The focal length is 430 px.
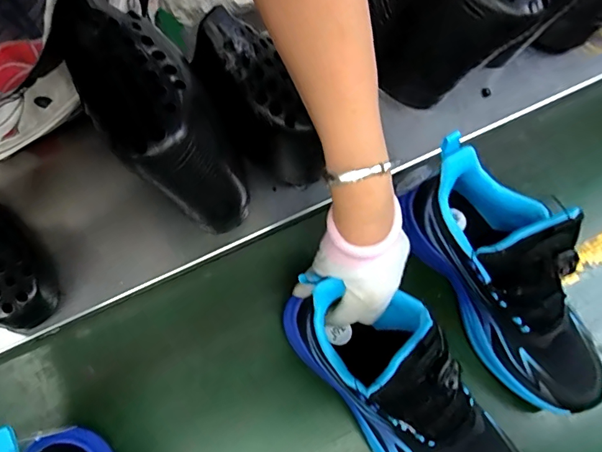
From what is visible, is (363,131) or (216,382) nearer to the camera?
(363,131)

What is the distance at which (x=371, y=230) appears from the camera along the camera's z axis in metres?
0.333

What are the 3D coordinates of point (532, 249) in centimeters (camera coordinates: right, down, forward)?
(17.7, 1.9, 35.9)

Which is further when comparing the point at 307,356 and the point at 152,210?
the point at 152,210

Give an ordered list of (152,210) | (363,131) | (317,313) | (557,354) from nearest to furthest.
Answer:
1. (363,131)
2. (317,313)
3. (557,354)
4. (152,210)

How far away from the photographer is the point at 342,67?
0.276 m

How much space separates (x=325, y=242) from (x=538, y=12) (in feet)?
0.919

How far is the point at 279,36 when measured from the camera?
0.280 meters

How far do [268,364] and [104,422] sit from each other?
174mm

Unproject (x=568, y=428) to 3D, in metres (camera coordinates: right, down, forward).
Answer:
(0.261, 0.201, 0.452)

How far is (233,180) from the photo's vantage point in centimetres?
39.3

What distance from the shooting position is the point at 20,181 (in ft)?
1.563

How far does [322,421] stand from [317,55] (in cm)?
33.8

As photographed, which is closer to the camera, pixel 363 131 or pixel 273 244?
pixel 363 131

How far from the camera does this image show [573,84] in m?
0.560

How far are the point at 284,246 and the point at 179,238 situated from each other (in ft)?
0.568

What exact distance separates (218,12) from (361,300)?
0.271m

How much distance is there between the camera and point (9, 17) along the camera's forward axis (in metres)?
0.227

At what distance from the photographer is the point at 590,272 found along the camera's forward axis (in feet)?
1.679

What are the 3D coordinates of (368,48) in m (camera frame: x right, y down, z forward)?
(0.041, -0.111, 0.282)

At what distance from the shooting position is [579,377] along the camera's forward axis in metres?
0.410

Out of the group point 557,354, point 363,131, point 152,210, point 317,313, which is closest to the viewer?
point 363,131

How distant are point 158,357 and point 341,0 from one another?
0.360 metres
